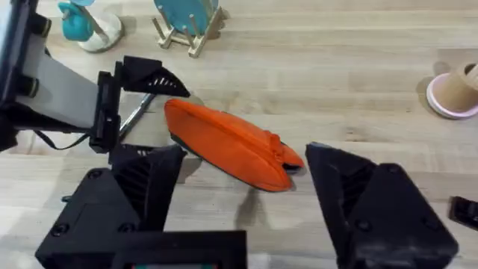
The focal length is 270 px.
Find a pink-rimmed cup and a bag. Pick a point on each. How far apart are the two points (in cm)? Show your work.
Pink-rimmed cup: at (455, 93), depth: about 40.4 cm
Bag: at (232, 142), depth: about 38.2 cm
Offset in the image plane: about 33.8 cm
Depth offset = 40.4 - 38.2 = 2.2 cm
Distance = sqrt(offset in the image plane^2 + depth offset^2) = sqrt(33.8^2 + 2.2^2) = 33.9 cm
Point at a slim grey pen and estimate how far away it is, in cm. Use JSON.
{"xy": [138, 112], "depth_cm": 50.0}
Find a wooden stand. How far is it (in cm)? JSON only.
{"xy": [196, 48], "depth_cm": 52.7}
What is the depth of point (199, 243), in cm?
9.5
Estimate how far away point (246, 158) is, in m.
0.380
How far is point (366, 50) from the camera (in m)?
0.505
